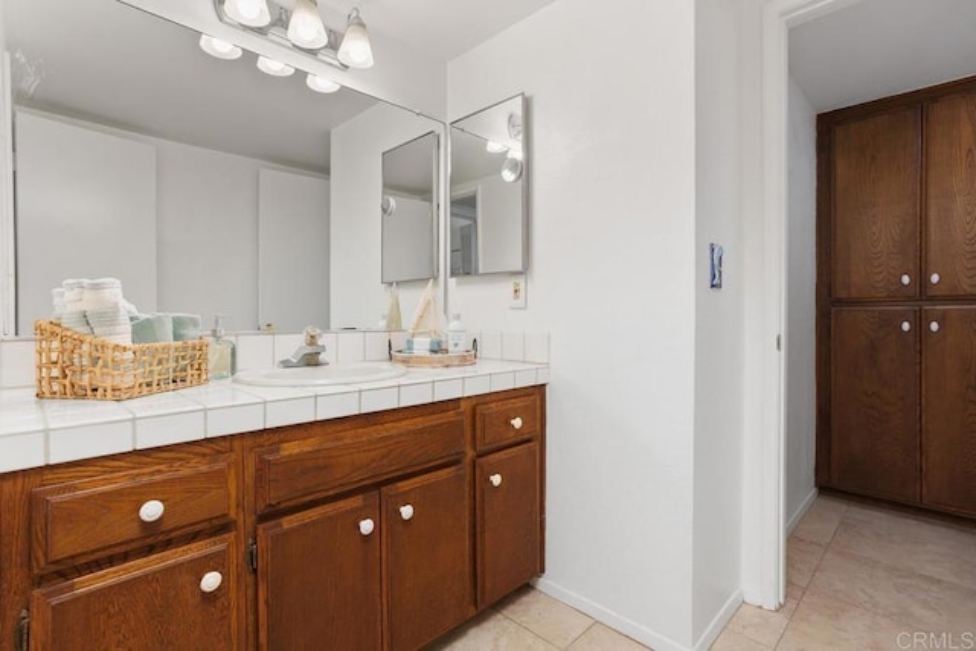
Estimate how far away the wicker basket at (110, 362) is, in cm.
98.4
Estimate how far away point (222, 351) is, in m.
1.329
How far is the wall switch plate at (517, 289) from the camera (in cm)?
183.9
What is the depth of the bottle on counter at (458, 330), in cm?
174.9
